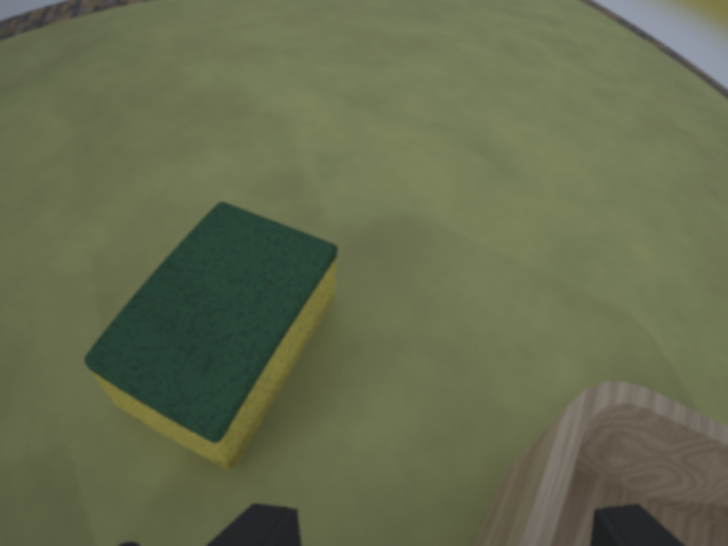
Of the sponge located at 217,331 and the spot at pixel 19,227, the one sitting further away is the spot at pixel 19,227.
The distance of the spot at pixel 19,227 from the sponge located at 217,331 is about 17.2 centimeters.
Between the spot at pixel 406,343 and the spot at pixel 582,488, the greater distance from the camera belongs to the spot at pixel 406,343.
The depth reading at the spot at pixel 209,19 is 43.8 centimeters.
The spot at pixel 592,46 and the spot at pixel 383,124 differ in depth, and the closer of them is the spot at pixel 383,124.
